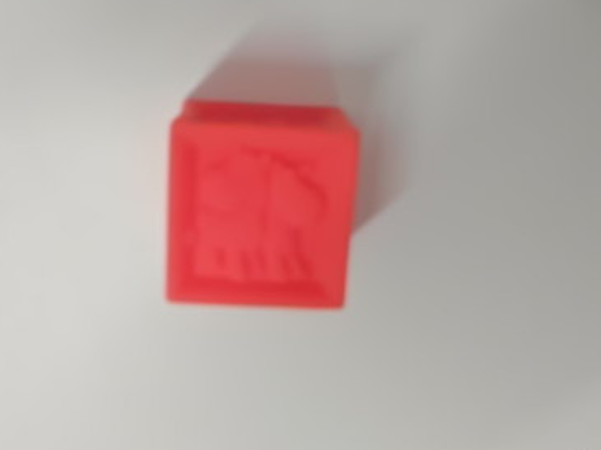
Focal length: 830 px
The distance from the camera to the surface at (480, 218) comes out to 29.9 centimeters.
Looking at the surface at (267, 166) and the surface at (38, 72), what sits nearer the lens is the surface at (267, 166).
Along the camera's viewing axis, the surface at (51, 108) is 28.0 centimeters out.
